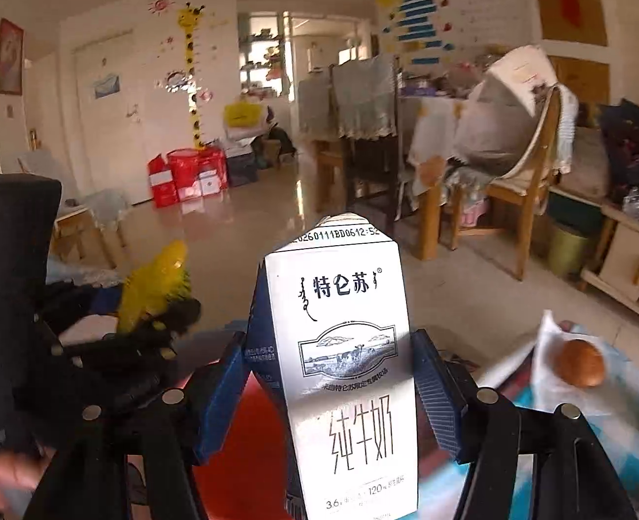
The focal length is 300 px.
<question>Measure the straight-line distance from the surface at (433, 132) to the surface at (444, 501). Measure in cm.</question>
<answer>122.6 centimetres</answer>
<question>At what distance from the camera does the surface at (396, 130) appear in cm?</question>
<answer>105.9 centimetres</answer>
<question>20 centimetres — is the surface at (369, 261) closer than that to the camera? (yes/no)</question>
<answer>yes</answer>
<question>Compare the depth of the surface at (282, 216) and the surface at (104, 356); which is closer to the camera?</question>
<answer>the surface at (104, 356)</answer>
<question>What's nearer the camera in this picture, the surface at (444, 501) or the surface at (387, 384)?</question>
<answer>the surface at (387, 384)</answer>
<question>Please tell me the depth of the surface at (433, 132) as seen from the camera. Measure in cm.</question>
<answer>110.2 centimetres</answer>
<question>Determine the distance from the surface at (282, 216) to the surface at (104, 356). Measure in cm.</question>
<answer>203.2 centimetres</answer>
